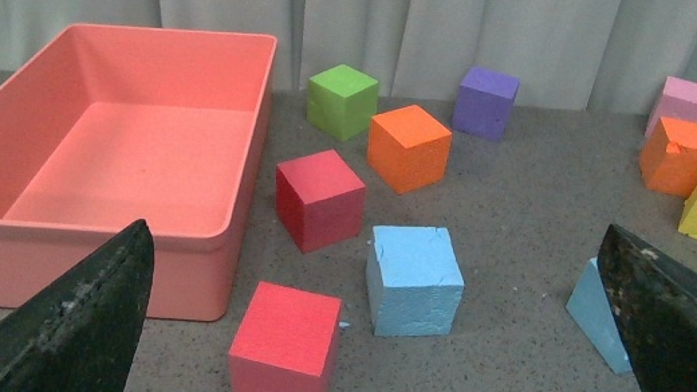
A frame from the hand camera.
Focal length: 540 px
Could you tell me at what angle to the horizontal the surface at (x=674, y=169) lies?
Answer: 90 deg
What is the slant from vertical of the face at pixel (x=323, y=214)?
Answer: 2 deg
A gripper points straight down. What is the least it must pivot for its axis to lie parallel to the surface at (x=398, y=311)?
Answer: 3 deg
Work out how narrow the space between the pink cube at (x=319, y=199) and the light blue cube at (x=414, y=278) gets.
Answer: 2.0 inches
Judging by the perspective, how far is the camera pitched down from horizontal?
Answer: 39 deg
